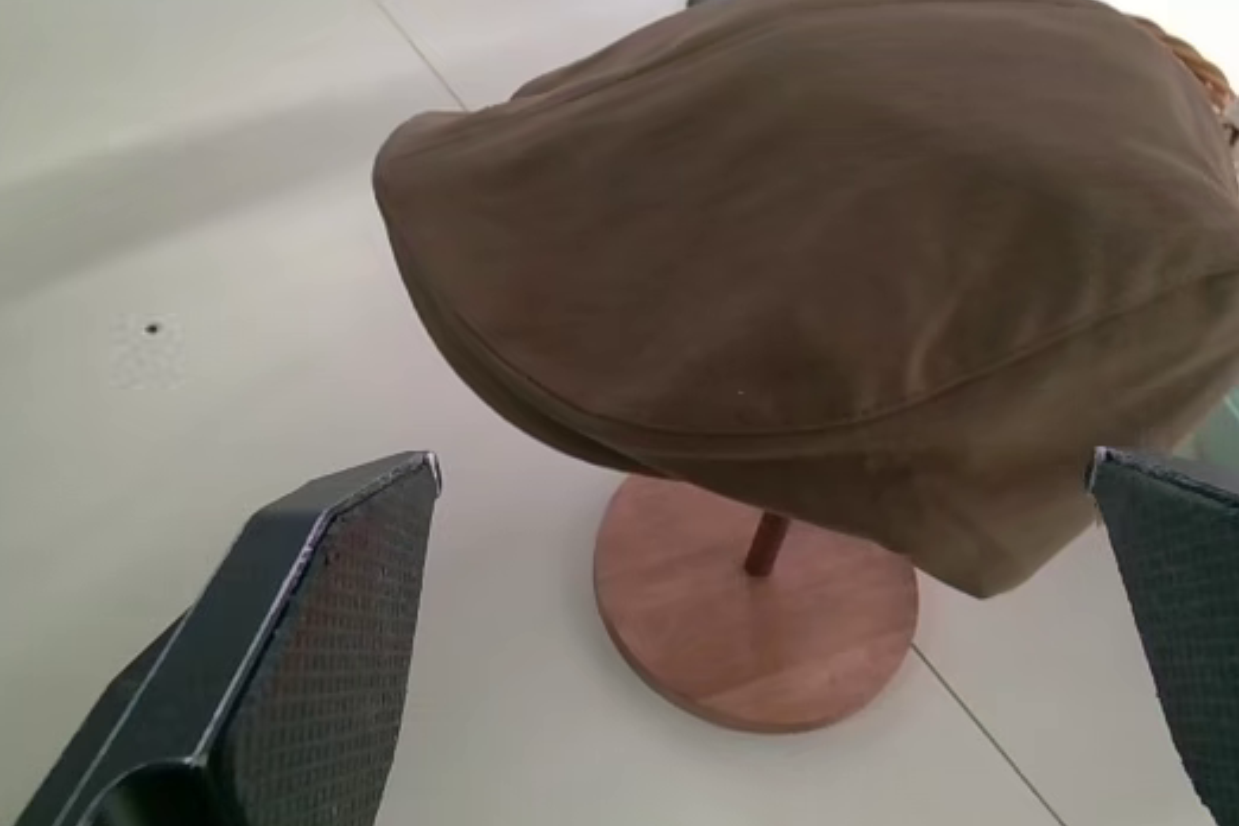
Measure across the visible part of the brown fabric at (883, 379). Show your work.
Physical span: about 15.4 cm
Edges: (732, 2), (969, 592)
Span in the image = sqrt((969 - 732)^2 + (592 - 2)^2) = 636 px
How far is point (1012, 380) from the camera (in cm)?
18.6
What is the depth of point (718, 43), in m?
0.22
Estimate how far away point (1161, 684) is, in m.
0.09
